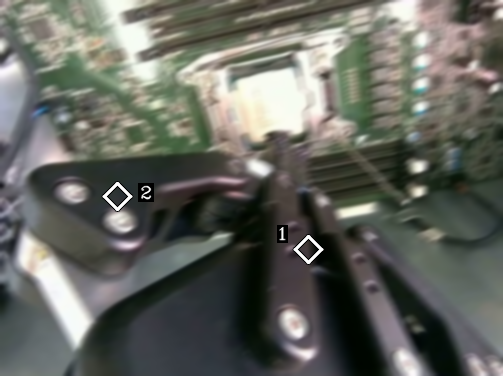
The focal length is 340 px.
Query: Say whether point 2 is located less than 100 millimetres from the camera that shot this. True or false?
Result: True
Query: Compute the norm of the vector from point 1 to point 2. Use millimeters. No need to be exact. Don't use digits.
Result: Forty-eight millimetres
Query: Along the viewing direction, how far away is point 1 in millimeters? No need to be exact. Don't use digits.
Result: Eighty-seven millimetres
